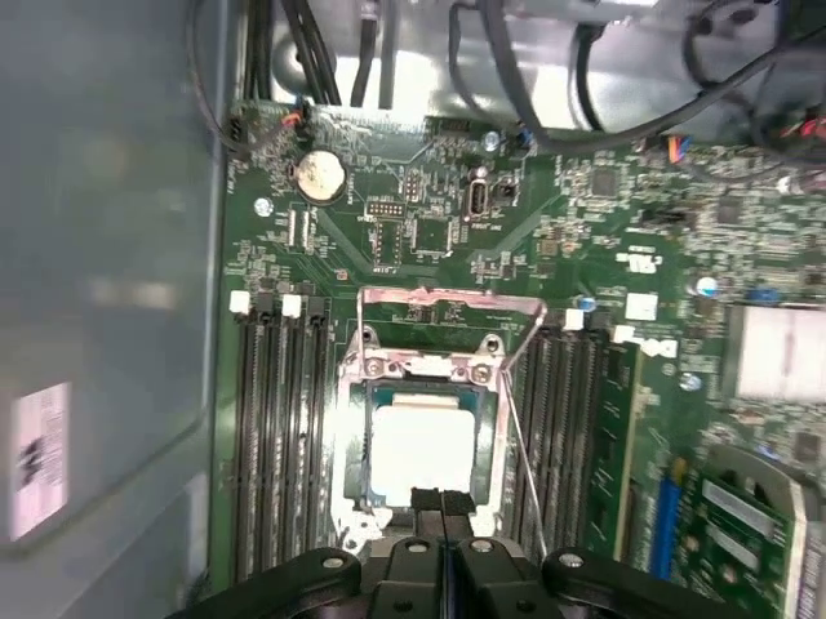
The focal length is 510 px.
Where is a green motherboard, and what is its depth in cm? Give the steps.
Location: (363, 206)
Edge pixels: (218, 348), (729, 348)
Apparent size = 729 - 218 = 511 px
Physical size ≈ 23.0 cm
Distance from the camera = focal length * physical size / apparent size = 510 * 23.0 / 511 = 23.0 cm
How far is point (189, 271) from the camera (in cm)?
19.1
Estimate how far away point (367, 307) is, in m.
0.22
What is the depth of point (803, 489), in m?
0.17
